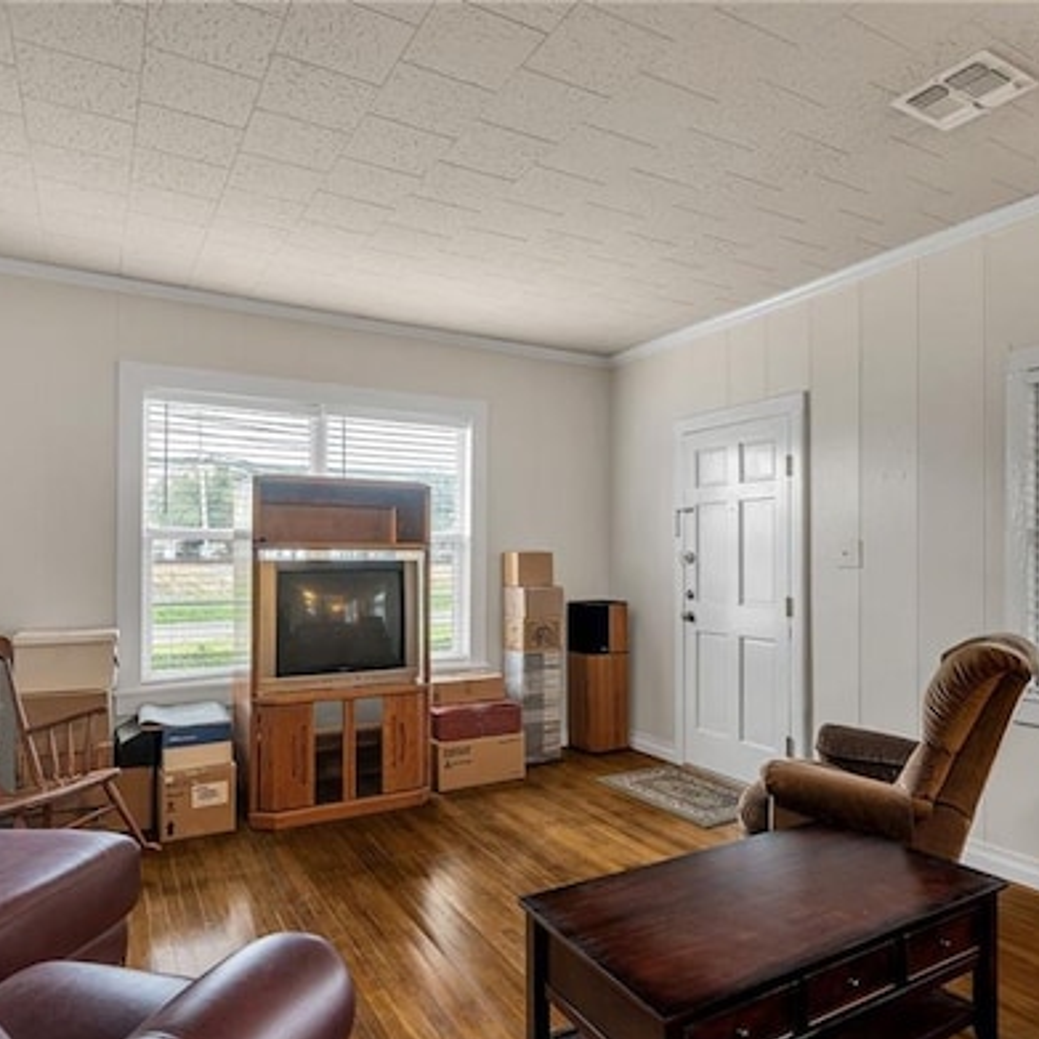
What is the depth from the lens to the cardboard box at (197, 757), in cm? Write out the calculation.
Opposite edges: (161, 759), (233, 752)
Physical size across the view ≈ 34.1 cm
Size in pixels = sqrt((233 - 161)^2 + (759 - 752)^2) = 72 px
Focal length ≈ 790 px
Distance from the camera = focal length * physical size / size in pixels = 790 * 34.1 / 72 = 374.2 cm
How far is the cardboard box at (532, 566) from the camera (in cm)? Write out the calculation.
Opposite edges: (502, 569), (555, 569)
Physical size across the view ≈ 33.5 cm
Size in pixels = 555 - 502 = 53 px
Distance from the camera = focal length * physical size / size in pixels = 790 * 33.5 / 53 = 499.3 cm
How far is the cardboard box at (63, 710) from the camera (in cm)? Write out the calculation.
Opposite edges: (24, 712), (110, 712)
Physical size across the view ≈ 37.7 cm
Size in pixels = 110 - 24 = 86 px
Distance from the camera = focal length * physical size / size in pixels = 790 * 37.7 / 86 = 346.3 cm
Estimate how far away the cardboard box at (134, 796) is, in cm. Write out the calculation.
Opposite edges: (151, 766), (150, 835)
Physical size across the view ≈ 31.7 cm
Size in pixels = sqrt((151 - 150)^2 + (835 - 766)^2) = 69 px
Distance from the camera = focal length * physical size / size in pixels = 790 * 31.7 / 69 = 362.9 cm
